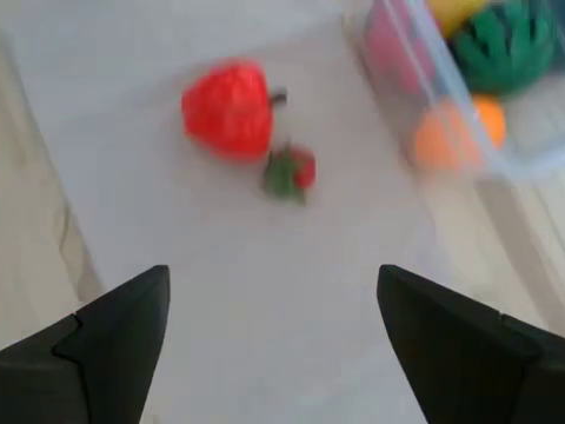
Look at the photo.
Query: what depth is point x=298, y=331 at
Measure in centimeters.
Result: 26.1 cm, roughly.
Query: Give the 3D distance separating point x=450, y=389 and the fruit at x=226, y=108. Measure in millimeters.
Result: roughly 181 mm
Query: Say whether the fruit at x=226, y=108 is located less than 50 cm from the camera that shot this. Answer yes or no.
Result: yes
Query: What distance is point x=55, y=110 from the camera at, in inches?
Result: Roughly 9.4 in.
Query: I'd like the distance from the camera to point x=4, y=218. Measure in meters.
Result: That's 0.224 m.
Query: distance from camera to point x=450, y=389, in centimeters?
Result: 8.1 cm from the camera.
